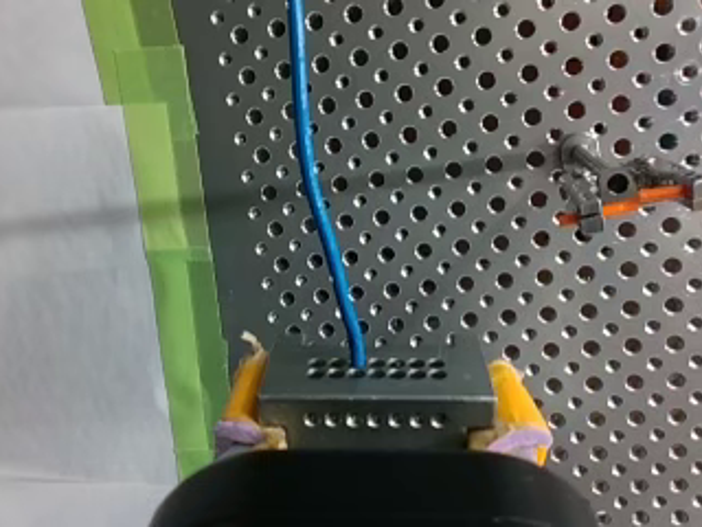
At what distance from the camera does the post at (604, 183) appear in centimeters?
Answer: I'd estimate 20.6 centimeters.
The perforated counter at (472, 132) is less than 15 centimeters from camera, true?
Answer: No
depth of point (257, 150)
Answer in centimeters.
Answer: The camera is 35.6 centimeters from point (257, 150).
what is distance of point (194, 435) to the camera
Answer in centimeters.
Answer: It's about 40.9 centimeters away.
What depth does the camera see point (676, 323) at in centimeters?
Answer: Around 32.7 centimeters.
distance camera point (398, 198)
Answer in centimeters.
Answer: About 35.0 centimeters from the camera.
